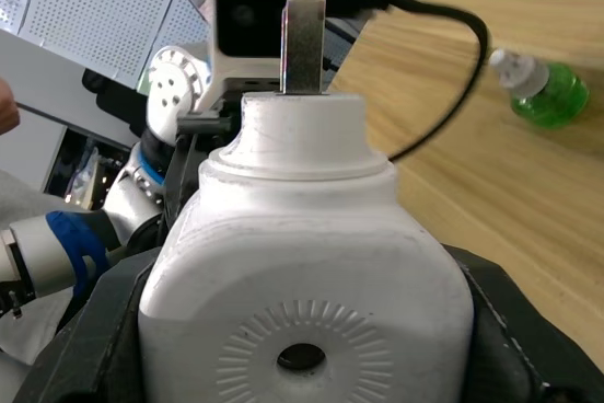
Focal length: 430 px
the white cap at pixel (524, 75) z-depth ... 30 centimeters.
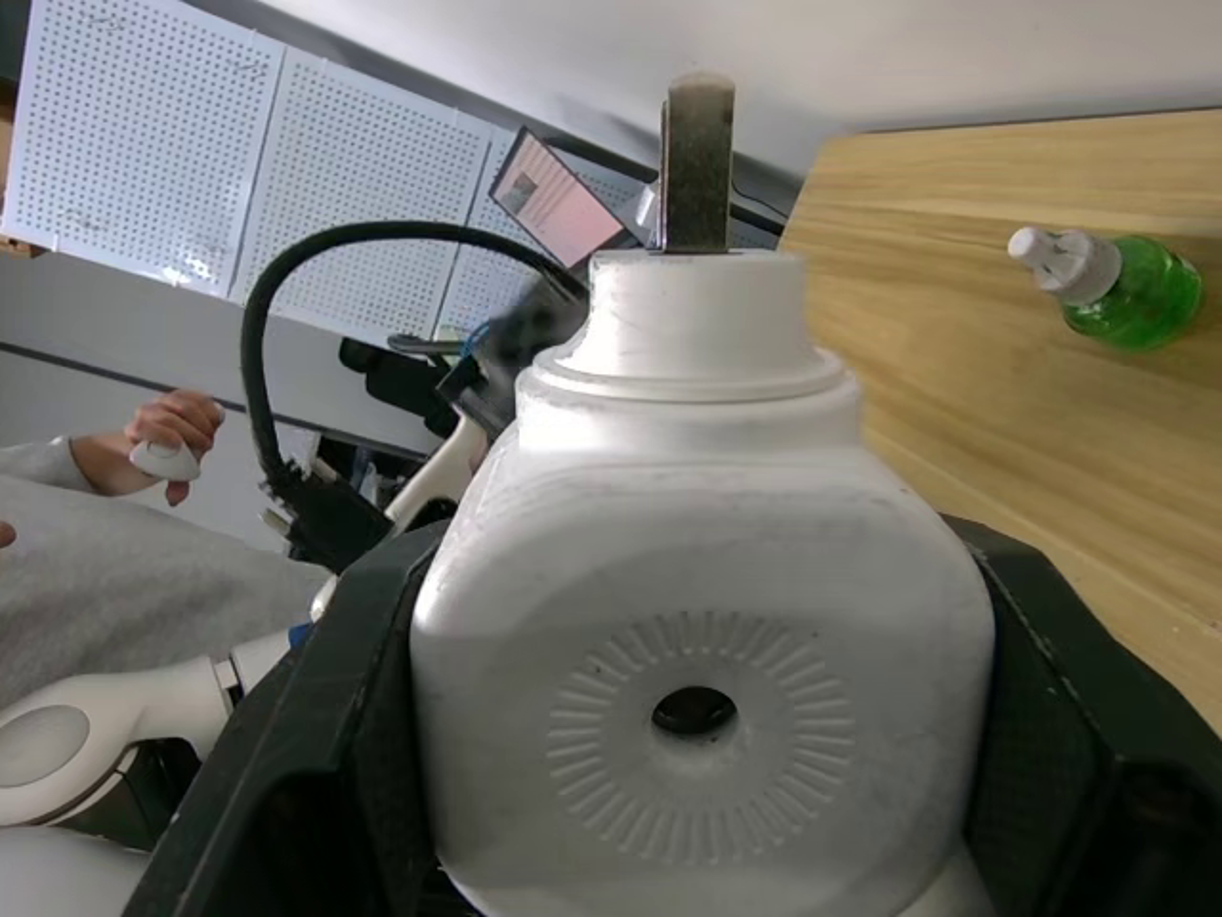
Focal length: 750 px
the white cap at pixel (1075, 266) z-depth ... 30 centimeters.
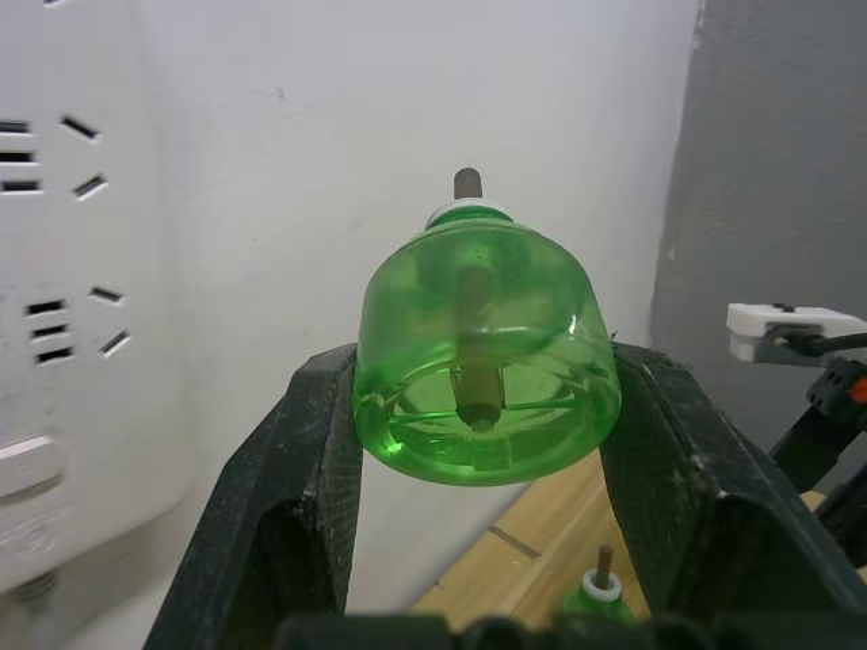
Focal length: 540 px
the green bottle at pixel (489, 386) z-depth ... 8 centimeters.
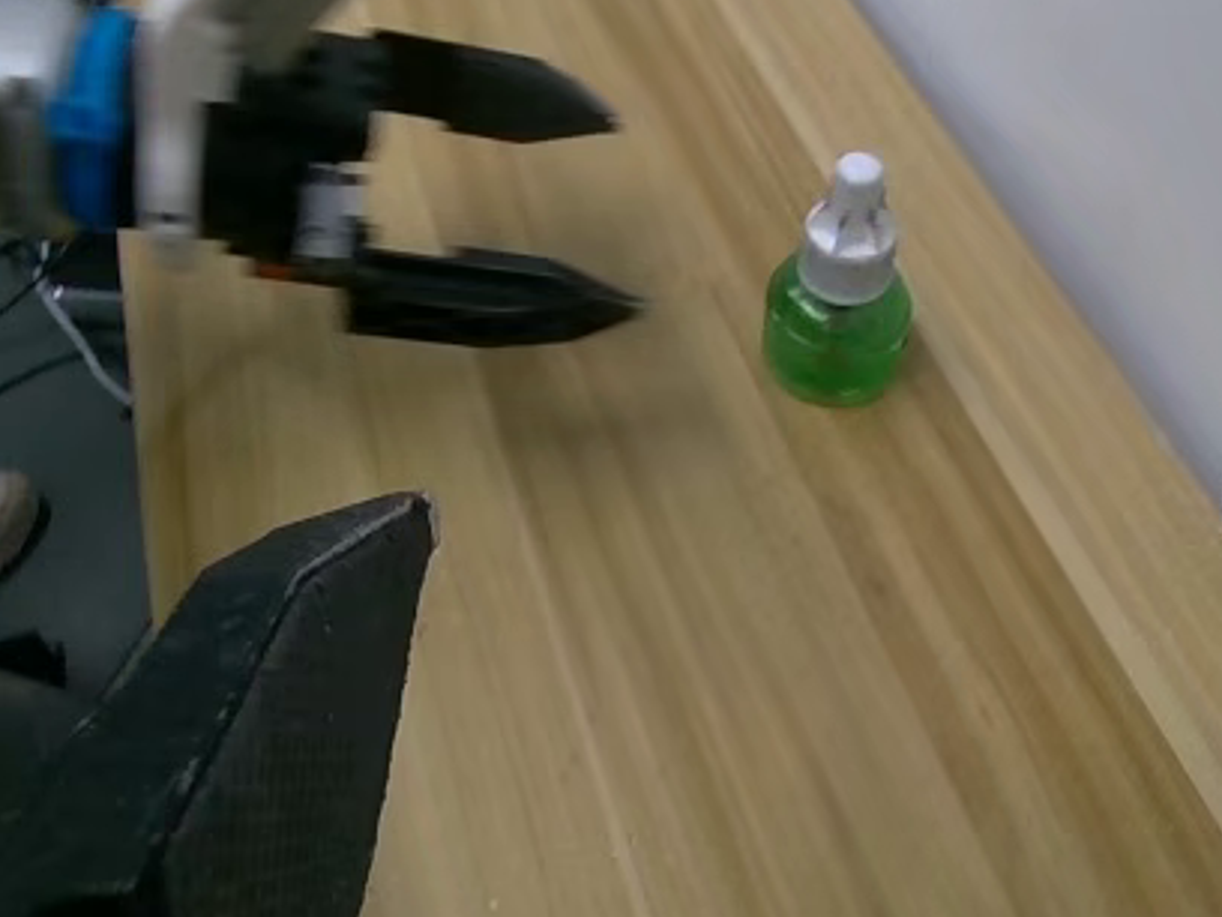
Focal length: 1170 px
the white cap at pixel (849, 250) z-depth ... 34 centimeters.
